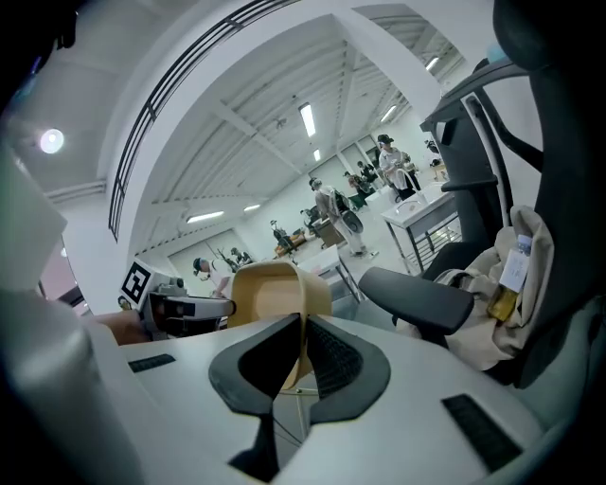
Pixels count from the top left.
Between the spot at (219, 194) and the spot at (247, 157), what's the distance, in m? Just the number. 1.28
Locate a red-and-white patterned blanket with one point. red-and-white patterned blanket not visible
